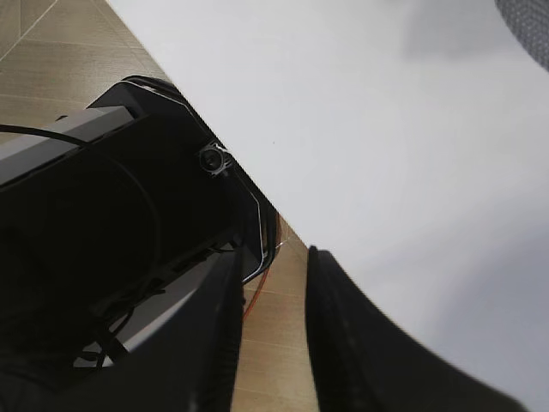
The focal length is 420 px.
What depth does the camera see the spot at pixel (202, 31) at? 27.6 centimeters or so.
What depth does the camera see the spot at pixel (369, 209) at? 27.8 centimeters or so.
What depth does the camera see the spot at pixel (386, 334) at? 7.7 centimeters or so.
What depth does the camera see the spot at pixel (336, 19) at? 26.3 centimeters or so.
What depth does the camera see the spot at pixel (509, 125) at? 25.8 centimeters or so.
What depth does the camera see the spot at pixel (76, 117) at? 88.4 centimeters or so.
